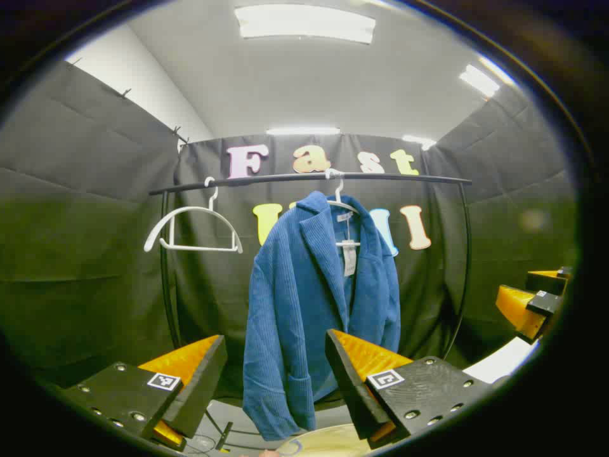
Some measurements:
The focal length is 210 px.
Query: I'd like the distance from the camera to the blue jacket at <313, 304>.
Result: 341 millimeters
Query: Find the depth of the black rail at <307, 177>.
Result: 474 millimeters
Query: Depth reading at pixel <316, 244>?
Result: 333 millimeters
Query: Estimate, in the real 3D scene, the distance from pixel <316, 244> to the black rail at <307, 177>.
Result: 220 millimeters
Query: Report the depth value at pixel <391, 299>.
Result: 476 millimeters
